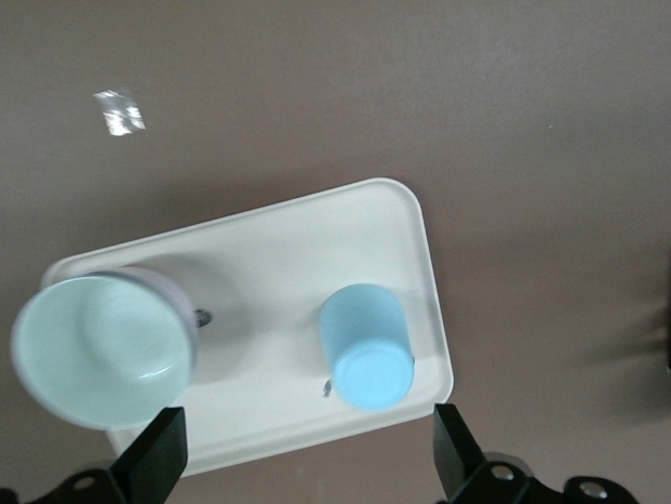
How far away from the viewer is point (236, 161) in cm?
32.1

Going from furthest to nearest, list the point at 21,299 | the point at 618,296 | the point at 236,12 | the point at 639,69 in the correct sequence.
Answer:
the point at 618,296 > the point at 21,299 > the point at 639,69 > the point at 236,12

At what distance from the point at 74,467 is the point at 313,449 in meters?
0.224

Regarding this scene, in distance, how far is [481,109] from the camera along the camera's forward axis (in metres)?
0.321

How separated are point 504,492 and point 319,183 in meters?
0.263

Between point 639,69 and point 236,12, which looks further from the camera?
point 639,69

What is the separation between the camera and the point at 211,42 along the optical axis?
0.298m

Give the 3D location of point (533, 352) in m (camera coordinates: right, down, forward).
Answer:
(0.182, 0.092, 0.382)

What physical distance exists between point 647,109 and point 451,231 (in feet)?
0.592

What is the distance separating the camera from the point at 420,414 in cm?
38.8

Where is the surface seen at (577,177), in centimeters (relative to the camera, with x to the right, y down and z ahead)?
(19.8, -6.1, 34.0)

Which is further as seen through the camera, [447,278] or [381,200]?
[447,278]

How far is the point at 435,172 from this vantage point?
332 mm

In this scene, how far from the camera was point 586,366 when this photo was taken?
389 millimetres

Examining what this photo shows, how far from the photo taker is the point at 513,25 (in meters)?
0.306

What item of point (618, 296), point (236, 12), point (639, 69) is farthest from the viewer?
point (618, 296)

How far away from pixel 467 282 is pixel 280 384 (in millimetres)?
187

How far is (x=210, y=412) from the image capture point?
37.8cm

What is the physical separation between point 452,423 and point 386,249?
22.1 centimetres

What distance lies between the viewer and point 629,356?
1.274 ft

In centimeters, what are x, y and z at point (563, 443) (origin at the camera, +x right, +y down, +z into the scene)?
(22.7, 19.1, 41.1)

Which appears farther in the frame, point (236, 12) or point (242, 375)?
point (242, 375)

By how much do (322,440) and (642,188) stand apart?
0.357m
